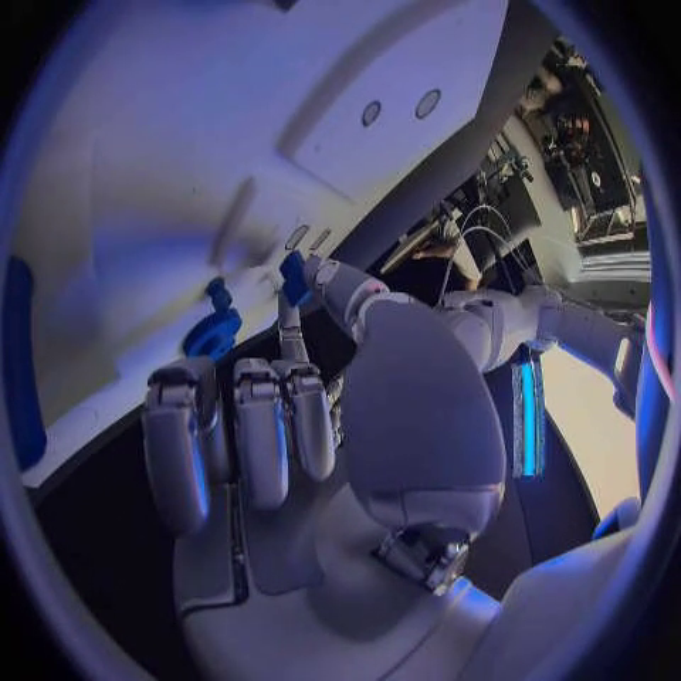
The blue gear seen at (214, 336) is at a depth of 155 millimeters.
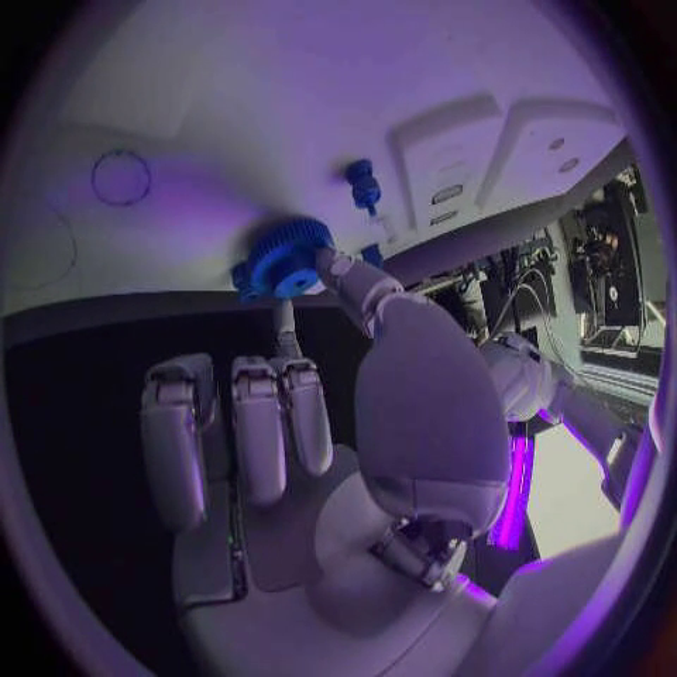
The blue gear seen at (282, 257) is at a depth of 109 millimeters.
